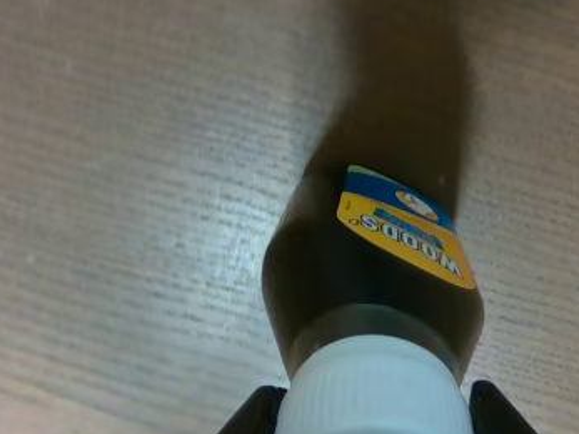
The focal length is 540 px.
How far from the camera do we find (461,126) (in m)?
0.161

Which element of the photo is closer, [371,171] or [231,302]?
[371,171]

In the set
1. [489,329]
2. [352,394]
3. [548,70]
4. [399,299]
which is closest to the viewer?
[352,394]

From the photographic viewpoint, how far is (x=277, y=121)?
0.169 metres

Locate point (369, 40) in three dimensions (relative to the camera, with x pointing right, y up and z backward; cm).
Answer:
(2.4, 5.2, -15.7)

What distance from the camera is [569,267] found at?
17.0 centimetres

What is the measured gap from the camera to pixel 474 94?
158 millimetres

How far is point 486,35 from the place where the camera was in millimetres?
152

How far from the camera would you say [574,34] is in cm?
14.8

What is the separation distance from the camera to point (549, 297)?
175mm

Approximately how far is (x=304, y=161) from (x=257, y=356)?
2.93 inches

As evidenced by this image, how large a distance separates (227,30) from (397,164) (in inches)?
2.54

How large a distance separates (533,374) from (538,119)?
92 millimetres

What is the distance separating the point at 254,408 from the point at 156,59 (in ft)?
0.391

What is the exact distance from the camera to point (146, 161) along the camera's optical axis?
0.588 feet

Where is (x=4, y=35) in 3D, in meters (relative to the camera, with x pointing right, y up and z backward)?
(-0.084, 0.054, -0.173)

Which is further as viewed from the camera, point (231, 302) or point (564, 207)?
point (231, 302)

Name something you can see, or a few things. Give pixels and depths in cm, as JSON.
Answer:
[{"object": "dark bottle", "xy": [374, 281], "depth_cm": 10.7}]
